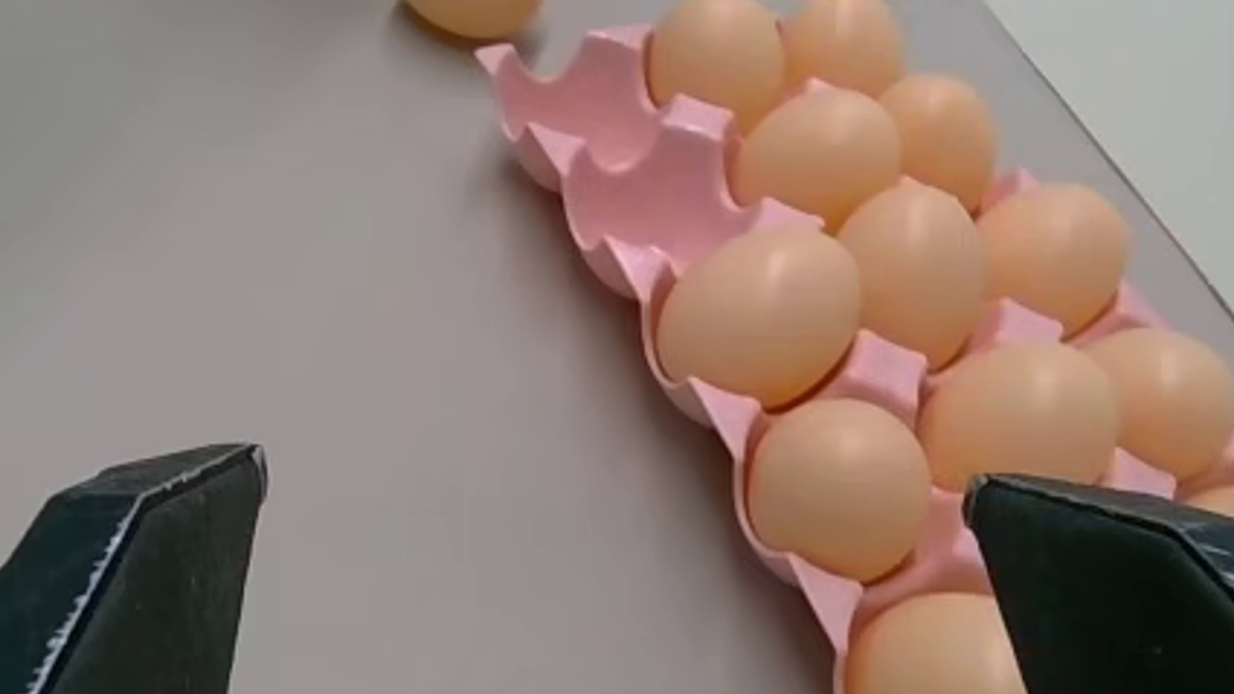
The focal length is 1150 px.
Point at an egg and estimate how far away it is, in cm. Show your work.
Pixel: (762, 320)
Edge pixels: (676, 285), (852, 334)
Size in pixels = sqrt((852 - 676)^2 + (334 - 285)^2) = 183 px
Real size: about 4.1 cm
Depth = focal length * real size / size in pixels = 1150 * 4.1 / 183 = 25.8 cm
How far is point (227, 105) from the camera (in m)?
0.324
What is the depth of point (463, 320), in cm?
29.0
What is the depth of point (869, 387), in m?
0.258
